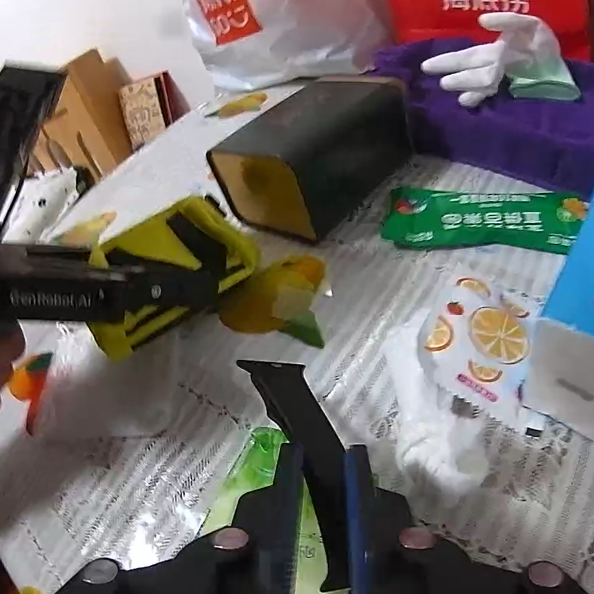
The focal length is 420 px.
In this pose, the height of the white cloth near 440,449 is 0.022 m.
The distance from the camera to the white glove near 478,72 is 0.293 m.
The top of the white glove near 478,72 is 0.079 m above the table.
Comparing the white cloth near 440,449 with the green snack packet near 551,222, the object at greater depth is the green snack packet.
